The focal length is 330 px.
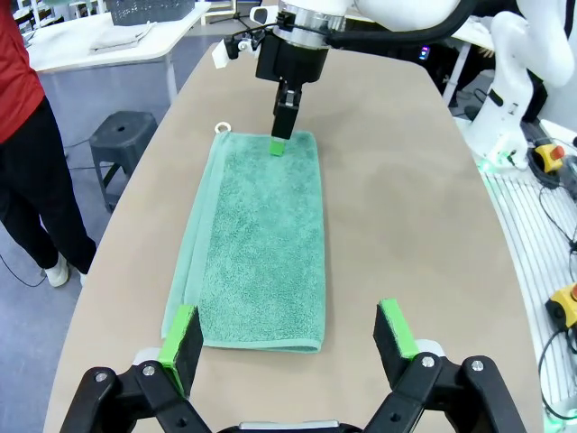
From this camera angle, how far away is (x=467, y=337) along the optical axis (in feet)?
1.128

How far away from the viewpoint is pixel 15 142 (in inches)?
24.31

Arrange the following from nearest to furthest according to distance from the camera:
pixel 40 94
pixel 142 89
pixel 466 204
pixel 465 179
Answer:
1. pixel 466 204
2. pixel 465 179
3. pixel 40 94
4. pixel 142 89

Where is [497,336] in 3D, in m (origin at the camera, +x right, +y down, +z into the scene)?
(0.271, 0.147, 0.345)

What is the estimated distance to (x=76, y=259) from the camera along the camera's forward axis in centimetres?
107.0

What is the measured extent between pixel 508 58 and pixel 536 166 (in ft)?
1.201

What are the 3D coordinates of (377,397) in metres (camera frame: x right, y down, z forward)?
(0.094, 0.183, 0.301)

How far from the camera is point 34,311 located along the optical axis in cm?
114.7

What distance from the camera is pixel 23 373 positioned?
968 millimetres

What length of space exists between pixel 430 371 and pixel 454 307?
13.03 inches

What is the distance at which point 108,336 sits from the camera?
0.317 meters

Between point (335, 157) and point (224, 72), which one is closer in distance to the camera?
point (335, 157)

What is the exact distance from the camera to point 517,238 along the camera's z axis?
62.8 centimetres

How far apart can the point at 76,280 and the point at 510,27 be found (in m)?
1.828

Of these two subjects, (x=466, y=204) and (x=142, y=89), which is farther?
(x=142, y=89)

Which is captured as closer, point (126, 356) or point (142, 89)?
point (126, 356)

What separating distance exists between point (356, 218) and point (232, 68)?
1.617ft

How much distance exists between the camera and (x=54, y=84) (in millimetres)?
2382

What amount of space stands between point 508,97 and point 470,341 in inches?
24.66

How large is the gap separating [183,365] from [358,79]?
0.738 meters

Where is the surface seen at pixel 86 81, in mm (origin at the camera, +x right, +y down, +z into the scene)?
(-1833, -1282, 2390)

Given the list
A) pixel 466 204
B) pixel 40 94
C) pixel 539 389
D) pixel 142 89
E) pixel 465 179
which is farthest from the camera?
pixel 142 89

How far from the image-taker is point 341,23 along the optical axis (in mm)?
359
